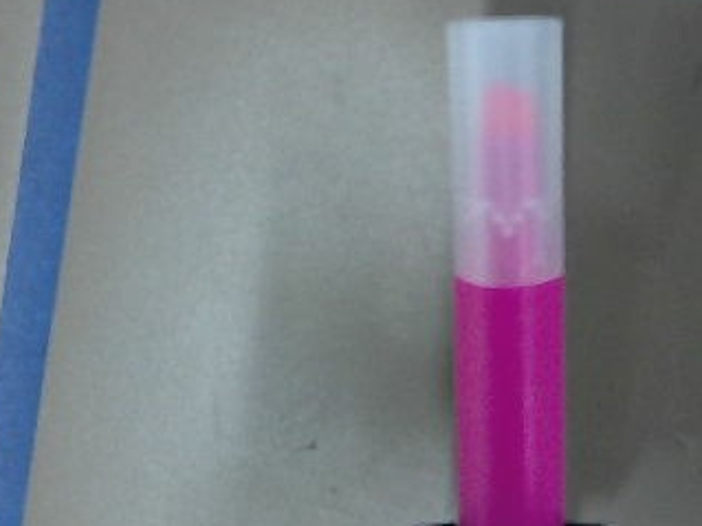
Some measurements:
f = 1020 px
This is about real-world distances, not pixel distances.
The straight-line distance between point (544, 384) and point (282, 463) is 0.066 m.
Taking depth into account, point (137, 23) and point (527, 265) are 0.085 m apart.
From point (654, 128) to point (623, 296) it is 0.030 m.
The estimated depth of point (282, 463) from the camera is 0.193 m.
